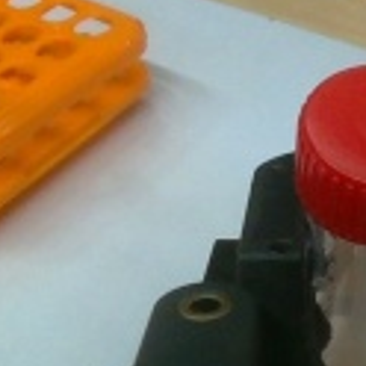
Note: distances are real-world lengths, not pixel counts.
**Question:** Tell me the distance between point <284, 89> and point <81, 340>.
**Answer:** 162 mm

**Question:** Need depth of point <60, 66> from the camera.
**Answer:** 281 mm

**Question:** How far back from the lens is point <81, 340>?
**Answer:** 243 mm

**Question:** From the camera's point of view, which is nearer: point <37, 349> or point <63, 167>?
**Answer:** point <37, 349>

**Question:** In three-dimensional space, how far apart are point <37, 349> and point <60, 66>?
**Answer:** 115 mm

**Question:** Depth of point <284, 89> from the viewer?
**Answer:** 329 mm

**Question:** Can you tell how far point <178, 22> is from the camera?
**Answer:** 385 mm

